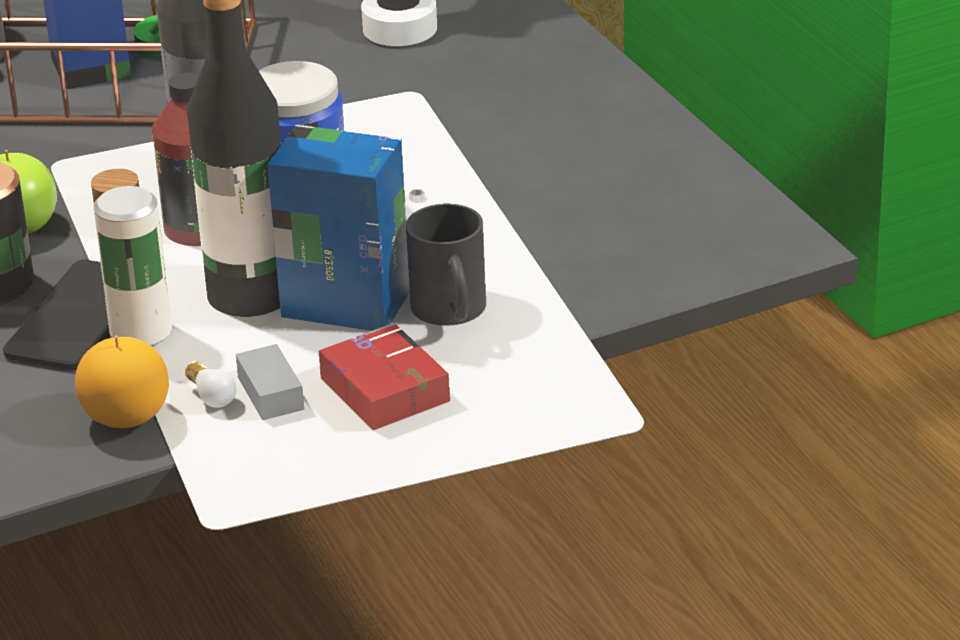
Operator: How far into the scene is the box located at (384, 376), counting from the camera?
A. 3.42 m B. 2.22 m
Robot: B
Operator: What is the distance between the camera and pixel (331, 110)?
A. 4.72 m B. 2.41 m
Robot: B
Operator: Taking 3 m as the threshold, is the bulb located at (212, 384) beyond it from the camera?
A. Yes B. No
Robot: B
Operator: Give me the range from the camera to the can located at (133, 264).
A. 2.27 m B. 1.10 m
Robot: A
